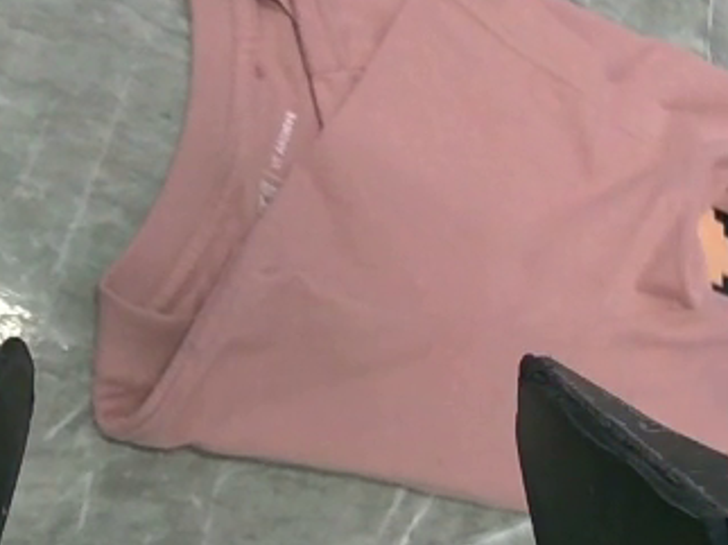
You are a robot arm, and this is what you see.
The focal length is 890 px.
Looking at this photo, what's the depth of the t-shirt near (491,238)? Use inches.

15.5 inches.

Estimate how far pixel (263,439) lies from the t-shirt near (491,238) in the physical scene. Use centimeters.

13.7 centimeters.

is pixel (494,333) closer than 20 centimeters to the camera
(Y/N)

N.

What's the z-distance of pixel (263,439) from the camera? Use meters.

0.332 meters.

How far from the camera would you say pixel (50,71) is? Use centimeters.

32.5 centimeters.

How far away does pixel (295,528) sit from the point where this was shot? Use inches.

13.6 inches.

